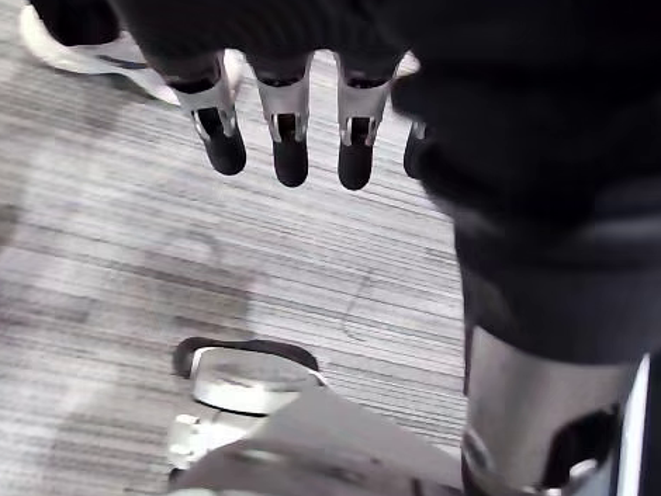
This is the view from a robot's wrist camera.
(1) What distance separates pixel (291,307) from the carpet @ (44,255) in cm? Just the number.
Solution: 31.7
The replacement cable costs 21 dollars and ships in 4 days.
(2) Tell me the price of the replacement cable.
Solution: 21 dollars
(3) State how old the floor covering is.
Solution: Can't tell from the photo.
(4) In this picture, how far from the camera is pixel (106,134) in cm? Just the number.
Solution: 59.6
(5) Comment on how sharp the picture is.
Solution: The picture is rather soft and blurry, with little fine detail.
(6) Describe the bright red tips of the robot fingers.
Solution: The fingertips are black, not red.
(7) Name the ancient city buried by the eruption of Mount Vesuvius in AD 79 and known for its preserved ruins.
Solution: Pompeii
